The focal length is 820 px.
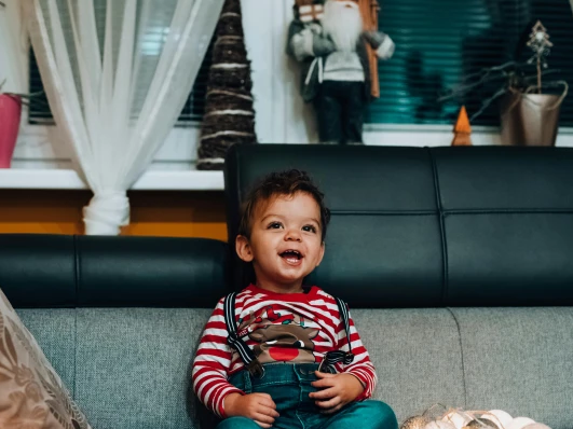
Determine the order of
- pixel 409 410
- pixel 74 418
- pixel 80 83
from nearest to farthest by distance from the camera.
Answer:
pixel 74 418, pixel 409 410, pixel 80 83

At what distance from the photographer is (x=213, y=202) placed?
2.55m

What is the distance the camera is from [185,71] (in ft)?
7.84

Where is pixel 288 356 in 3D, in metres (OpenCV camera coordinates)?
(0.00, 0.30, 1.72)

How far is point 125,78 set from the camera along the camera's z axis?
2.34m

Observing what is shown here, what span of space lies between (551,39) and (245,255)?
5.10ft

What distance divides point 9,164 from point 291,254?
103 cm

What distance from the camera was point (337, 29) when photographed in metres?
2.48

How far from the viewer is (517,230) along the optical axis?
202 centimetres

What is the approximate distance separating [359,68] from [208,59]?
492 mm

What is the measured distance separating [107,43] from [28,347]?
1111 millimetres

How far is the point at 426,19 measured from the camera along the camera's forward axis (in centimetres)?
277

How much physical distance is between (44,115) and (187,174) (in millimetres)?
518

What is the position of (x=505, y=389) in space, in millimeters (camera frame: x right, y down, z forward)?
(503, 403, 1887)

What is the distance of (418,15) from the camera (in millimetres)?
2768

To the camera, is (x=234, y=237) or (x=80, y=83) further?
(x=80, y=83)

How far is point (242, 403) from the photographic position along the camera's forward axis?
158 centimetres

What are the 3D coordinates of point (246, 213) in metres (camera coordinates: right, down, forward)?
(-0.09, 0.00, 1.86)

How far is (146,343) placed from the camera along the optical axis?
70.9 inches

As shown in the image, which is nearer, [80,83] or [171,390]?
[171,390]

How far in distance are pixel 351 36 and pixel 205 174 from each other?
23.9 inches

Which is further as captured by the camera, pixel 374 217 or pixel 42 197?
pixel 42 197

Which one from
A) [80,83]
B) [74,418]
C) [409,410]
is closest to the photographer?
[74,418]
